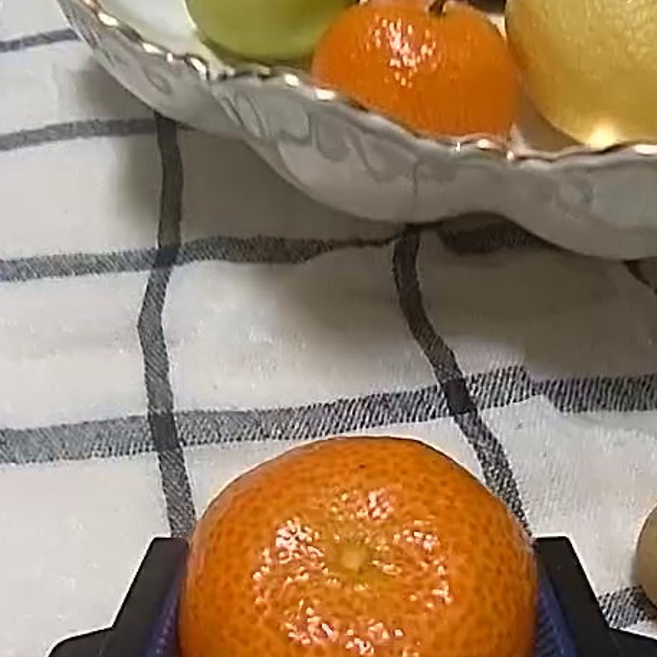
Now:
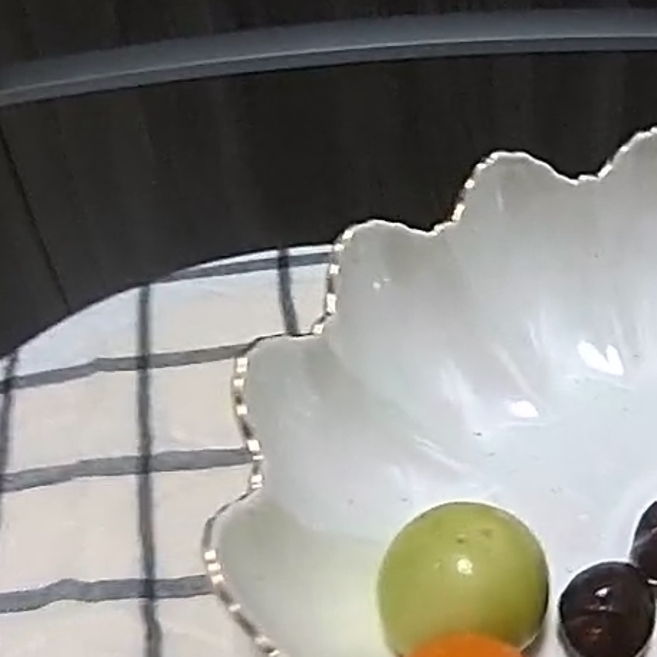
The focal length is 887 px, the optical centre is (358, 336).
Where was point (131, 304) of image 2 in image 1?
out of view
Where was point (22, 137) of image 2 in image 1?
out of view
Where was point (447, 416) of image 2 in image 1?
out of view
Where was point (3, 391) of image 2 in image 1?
out of view
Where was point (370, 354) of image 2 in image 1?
out of view
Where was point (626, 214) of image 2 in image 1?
out of view
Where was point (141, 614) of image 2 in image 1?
out of view
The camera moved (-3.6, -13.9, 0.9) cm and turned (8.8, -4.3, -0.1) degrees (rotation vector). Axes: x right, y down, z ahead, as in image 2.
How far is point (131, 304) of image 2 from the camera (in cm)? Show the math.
Same point in image 1: out of view, so can't triangulate
Depth ≈ 38.8 cm
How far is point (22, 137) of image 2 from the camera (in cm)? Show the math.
Same point in image 1: out of view, so can't triangulate
Depth ≈ 74.6 cm
